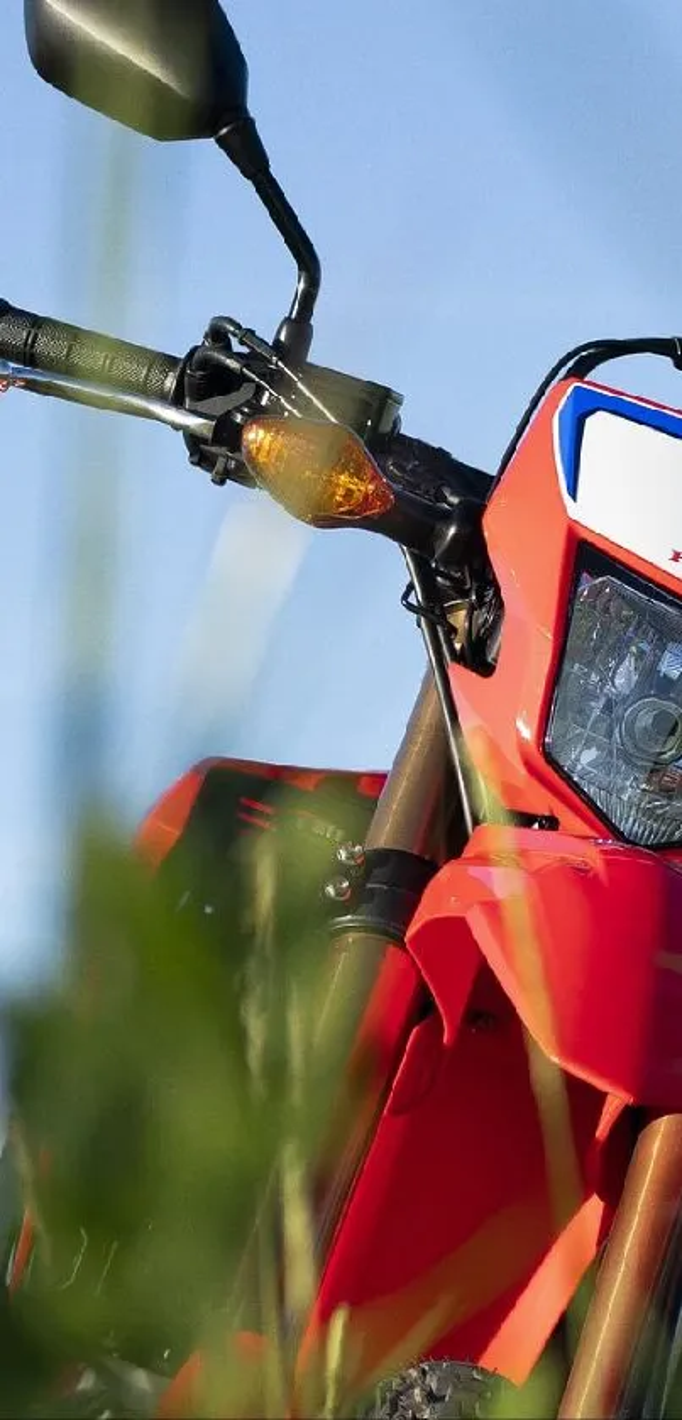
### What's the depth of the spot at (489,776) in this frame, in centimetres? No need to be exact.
approx. 166 cm

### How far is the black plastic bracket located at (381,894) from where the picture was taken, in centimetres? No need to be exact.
approx. 166 cm

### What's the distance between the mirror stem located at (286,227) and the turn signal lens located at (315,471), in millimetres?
approx. 404 mm

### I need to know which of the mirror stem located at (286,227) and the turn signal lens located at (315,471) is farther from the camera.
the mirror stem

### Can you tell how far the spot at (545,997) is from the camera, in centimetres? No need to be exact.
approx. 136 cm

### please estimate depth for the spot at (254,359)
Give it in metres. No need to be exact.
approx. 1.84 m

